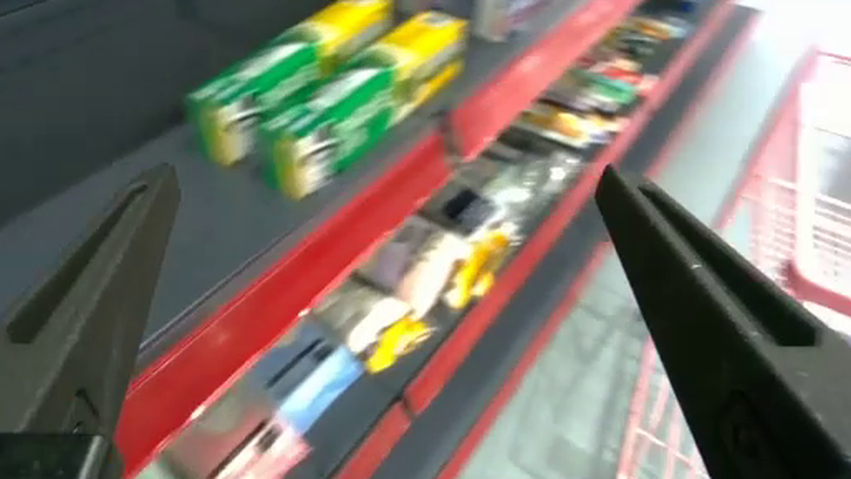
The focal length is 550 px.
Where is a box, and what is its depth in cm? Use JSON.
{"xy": [419, 52], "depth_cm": 37.5}
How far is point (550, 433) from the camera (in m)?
1.160
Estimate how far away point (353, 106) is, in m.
0.342
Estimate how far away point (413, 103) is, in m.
0.395
